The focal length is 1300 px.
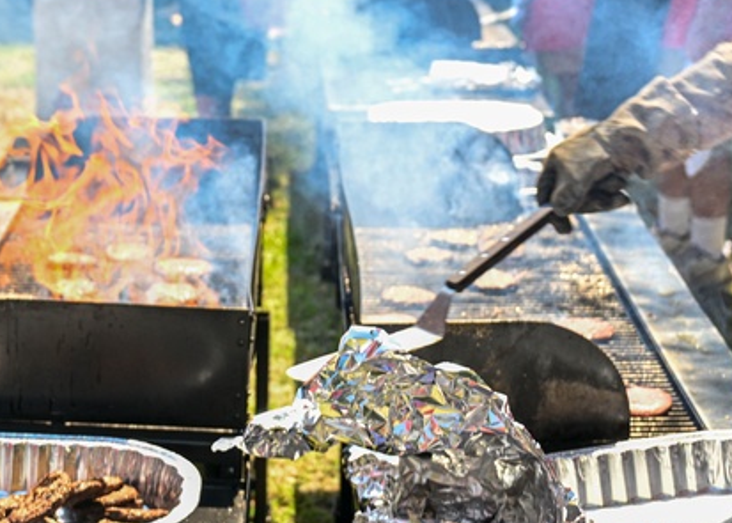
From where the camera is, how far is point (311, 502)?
5.22m

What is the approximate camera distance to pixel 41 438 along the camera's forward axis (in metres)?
3.27

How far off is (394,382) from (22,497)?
40.2 inches

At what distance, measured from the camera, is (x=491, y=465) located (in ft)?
8.51

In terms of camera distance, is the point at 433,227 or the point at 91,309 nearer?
the point at 91,309

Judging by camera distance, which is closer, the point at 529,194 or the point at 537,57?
the point at 529,194

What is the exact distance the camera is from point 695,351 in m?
4.25

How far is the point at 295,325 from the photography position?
21.6 ft

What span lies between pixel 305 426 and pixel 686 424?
150 centimetres

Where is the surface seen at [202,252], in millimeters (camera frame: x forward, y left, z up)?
(5026, 630, 36)

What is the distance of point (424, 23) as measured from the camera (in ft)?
25.0

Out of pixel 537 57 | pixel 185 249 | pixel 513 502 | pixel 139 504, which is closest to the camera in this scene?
pixel 513 502

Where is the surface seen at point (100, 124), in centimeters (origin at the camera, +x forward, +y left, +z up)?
(553, 114, 58)

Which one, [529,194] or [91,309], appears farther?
[529,194]

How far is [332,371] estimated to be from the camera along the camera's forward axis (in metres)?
2.66

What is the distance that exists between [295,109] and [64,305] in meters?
7.00

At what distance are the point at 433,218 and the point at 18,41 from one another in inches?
334

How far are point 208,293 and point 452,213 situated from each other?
1.32m

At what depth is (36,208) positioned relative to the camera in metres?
5.23

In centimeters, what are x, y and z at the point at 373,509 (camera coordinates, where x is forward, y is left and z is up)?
(263, -1, -49)

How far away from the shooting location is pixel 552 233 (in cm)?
535

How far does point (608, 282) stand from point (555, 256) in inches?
13.1

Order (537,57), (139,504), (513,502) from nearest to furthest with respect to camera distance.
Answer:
(513,502)
(139,504)
(537,57)
